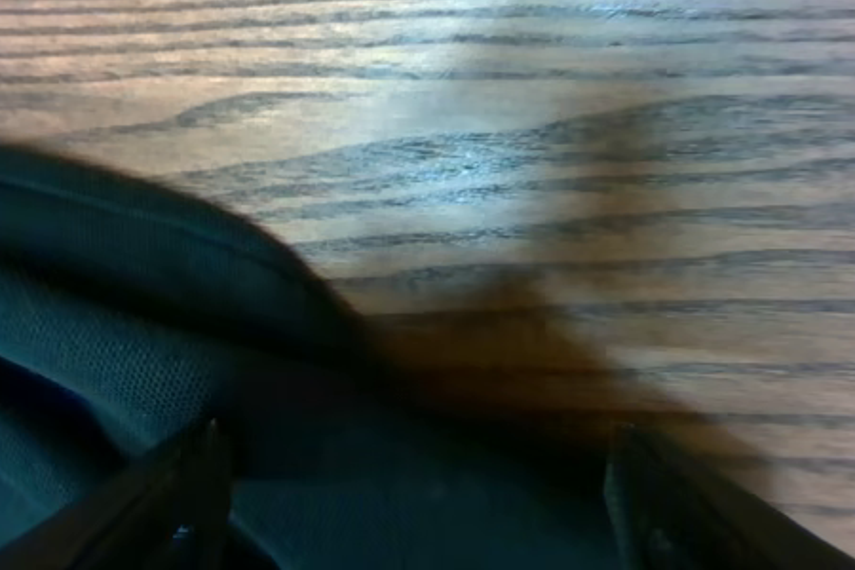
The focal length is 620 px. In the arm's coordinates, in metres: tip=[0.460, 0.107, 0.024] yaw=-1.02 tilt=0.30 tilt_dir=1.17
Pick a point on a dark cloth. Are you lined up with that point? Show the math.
Dark cloth: at (57, 310)
Going straight down, the gripper lands at: (445, 372)
Gap right in the image ≈ -0.074 m
Gap up in the image ≈ 0.013 m
Image right, in the arm's axes = (cos(yaw), sin(yaw)) = (cos(-1.02), sin(-1.02)) = (0.523, -0.852)
Image up, in the arm's axes = (-sin(yaw), cos(yaw)) = (0.852, 0.523)
Move = gap right × image right + gap up × image up = -0.074 × (0.523, -0.852) + 0.013 × (0.852, 0.523) = (-0.028, 0.070) m
New position = tip + move = (0.460, 0.107) + (-0.028, 0.070) = (0.432, 0.177) m
Length of the move = √((-0.028)² + 0.070²) = 0.075 m
Lined up (within 0.02 m)? 0.075 ≥ 0.02, so no
